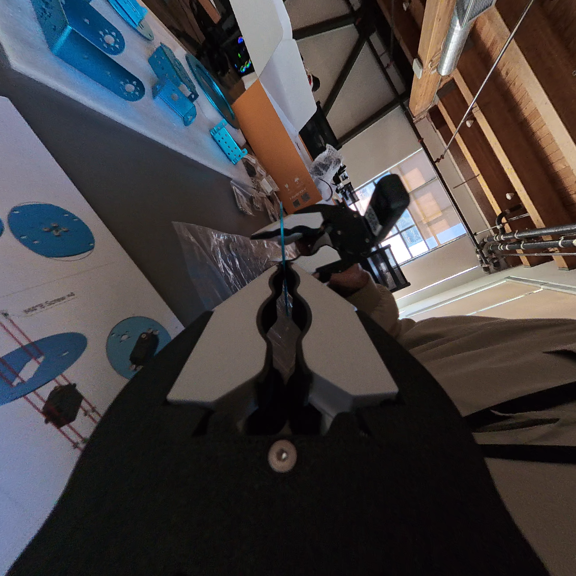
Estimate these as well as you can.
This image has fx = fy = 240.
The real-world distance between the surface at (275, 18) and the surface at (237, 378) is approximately 68.4 centimeters.
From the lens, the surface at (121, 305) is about 14.6 centimeters away.
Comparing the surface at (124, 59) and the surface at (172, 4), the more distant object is the surface at (172, 4).
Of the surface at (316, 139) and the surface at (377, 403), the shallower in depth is the surface at (377, 403).
